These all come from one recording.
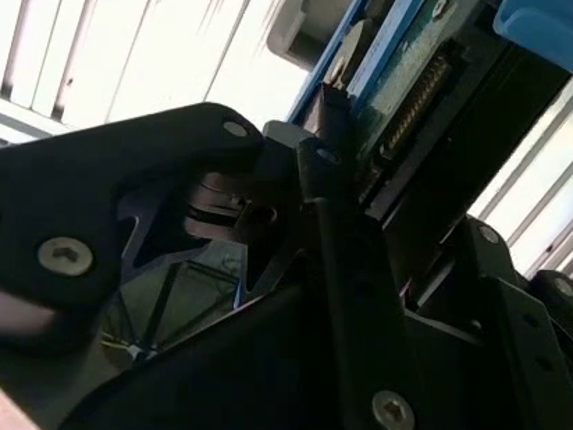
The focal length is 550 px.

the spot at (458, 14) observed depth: 10.2 cm
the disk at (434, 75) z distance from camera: 10.3 cm
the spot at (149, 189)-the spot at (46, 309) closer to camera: the spot at (46, 309)
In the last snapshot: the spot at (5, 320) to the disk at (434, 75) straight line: 8.0 cm
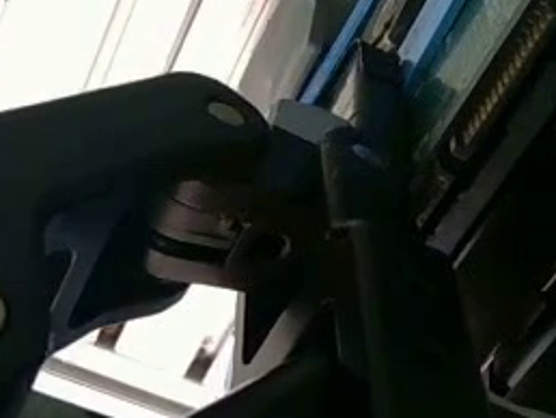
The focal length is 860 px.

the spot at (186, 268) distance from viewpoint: 10.9 cm
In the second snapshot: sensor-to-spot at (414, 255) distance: 9.6 cm
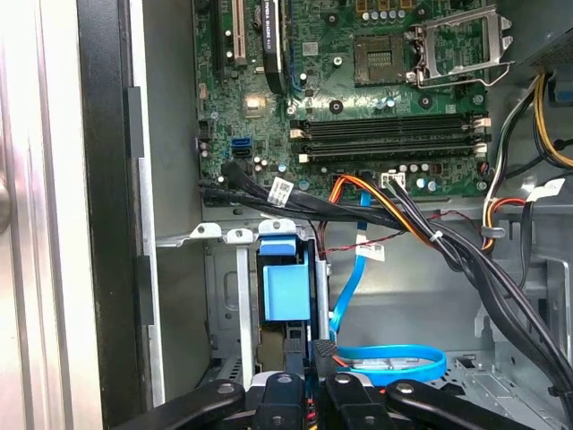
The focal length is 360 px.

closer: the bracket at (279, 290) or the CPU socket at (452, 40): the bracket
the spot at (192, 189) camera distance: 28.6 cm
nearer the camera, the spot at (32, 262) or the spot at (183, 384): the spot at (183, 384)
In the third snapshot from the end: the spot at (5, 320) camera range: 6.7 cm
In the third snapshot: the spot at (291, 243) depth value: 16.5 cm
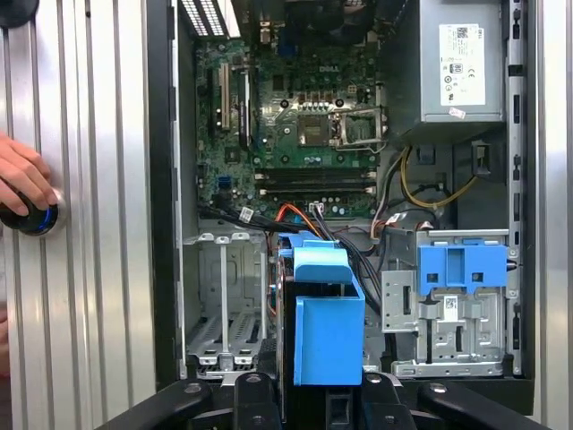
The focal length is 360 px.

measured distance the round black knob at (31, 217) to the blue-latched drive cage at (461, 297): 52.2 cm
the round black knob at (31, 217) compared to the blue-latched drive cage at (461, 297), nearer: the blue-latched drive cage
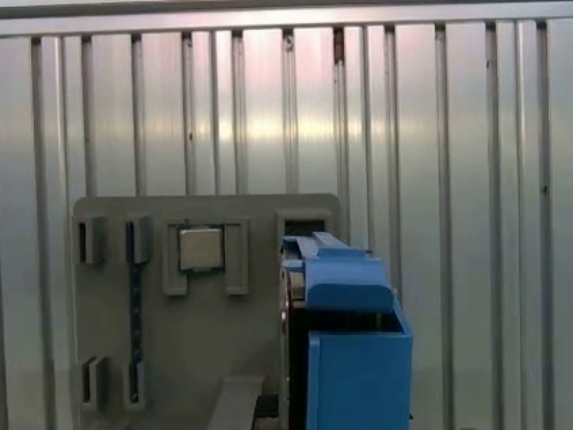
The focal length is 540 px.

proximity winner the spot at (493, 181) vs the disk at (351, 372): the disk at (351, 372)
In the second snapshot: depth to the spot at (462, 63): 12.1 cm
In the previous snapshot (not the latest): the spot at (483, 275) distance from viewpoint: 33.1 cm
